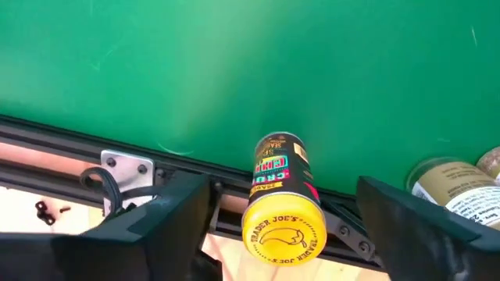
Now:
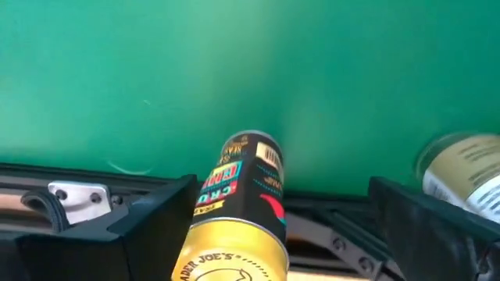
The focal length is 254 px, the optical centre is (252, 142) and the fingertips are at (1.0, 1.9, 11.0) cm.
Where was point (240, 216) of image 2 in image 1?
[297, 192]
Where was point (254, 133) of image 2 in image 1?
[288, 134]
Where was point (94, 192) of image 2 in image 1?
[142, 164]
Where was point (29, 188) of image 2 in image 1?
[80, 152]
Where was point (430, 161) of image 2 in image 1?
[420, 175]
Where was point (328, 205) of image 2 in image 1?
[334, 200]
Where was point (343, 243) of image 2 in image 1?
[348, 230]
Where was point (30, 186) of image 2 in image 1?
[82, 151]
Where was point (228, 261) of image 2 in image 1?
[289, 222]
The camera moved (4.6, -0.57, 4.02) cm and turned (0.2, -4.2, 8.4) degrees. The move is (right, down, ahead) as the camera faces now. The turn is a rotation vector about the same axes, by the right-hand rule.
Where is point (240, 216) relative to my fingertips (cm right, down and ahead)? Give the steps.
Same point in image 1: (297, 192)
Lens distortion: small
Without the rotation = (297, 192) rotated by (-0.2, 4.2, -8.4) degrees = (324, 185)
Shift in x = 324 − 240 = 84 px
Pixels from centre = 324 − 252 = 72 px
Depth = (focal length × move right − pixels from centre × move ahead) / shift = (254 × 4.6 − 72 × 4.02) / 84 = (1168.4 − 289.44) / 84 = 878.96 / 84 = 10.5 cm
Right of the camera = (x − centre x) × depth / focal length = (240 − 252) × 10.5 / 254 = -0.5 cm
Down from the camera = (y − centre y) × depth / focal length = (216 − 142) × 10.5 / 254 = 3.1 cm
Offset = (right, down, depth) − fingertips = (-0.5, 3.1, 10.5) − (1.0, 1.9, 11.0) = (-1.5, 1.2, -0.5) cm
Between the fingers? yes
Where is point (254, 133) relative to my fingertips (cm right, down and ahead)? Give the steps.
Same point in image 1: (288, 134)
Lens distortion: small
Without the rotation = (288, 134) rotated by (-0.2, 4.2, -8.4) degrees = (306, 128)
Shift in x = 306 − 254 = 52 px
Pixels from centre = 306 − 252 = 54 px
Depth = (focal length × move right − pixels from centre × move ahead) / shift = (254 × 4.6 − 54 × 4.02) / 52 = (1168.4 − 217.08) / 52 = 951.32 / 52 = 18.3 cm
Right of the camera = (x − centre x) × depth / focal length = (254 − 252) × 18.3 / 254 = 0.1 cm
Down from the camera = (y − centre y) × depth / focal length = (133 − 142) × 18.3 / 254 = -0.6 cm
Offset = (right, down, depth) − fingertips = (0.1, -0.6, 18.3) − (1.0, 1.9, 11.0) = (-0.9, -2.5, 7.3) cm
Between the fingers? no
